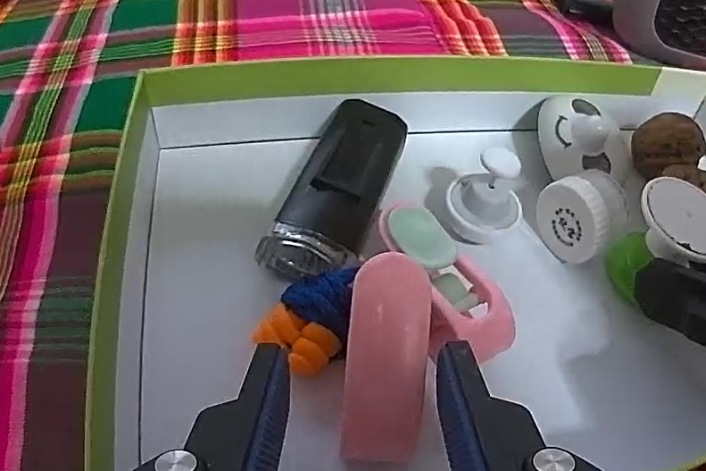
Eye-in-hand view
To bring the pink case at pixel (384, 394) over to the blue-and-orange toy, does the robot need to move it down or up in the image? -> up
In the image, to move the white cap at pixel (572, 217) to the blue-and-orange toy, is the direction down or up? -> down
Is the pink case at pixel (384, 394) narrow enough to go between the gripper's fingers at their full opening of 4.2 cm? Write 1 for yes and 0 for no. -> 1
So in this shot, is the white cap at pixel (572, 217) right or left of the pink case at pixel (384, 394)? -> right
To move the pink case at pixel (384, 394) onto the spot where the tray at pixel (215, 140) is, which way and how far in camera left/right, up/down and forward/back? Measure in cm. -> 5.6 cm left, 6.5 cm up, 7.5 cm forward
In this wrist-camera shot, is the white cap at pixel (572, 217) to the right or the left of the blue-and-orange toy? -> right
